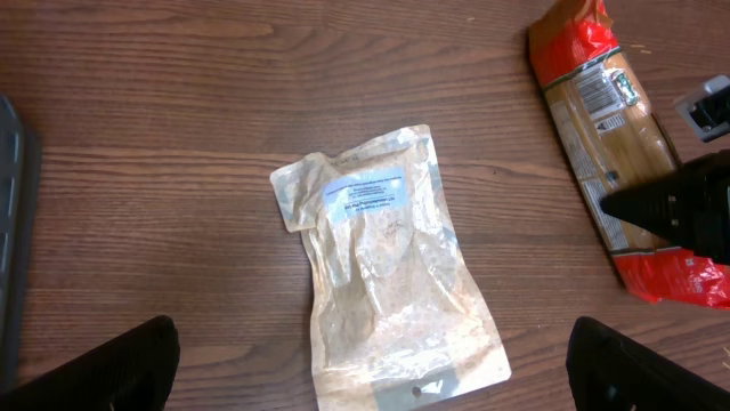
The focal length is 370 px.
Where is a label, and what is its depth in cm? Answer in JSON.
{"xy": [368, 192], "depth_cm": 30.7}
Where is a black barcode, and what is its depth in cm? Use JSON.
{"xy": [601, 102], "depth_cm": 32.8}
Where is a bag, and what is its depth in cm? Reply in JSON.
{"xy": [408, 349], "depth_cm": 29.7}
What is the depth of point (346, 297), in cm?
29.9
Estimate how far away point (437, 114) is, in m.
0.363
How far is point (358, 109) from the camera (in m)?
0.348
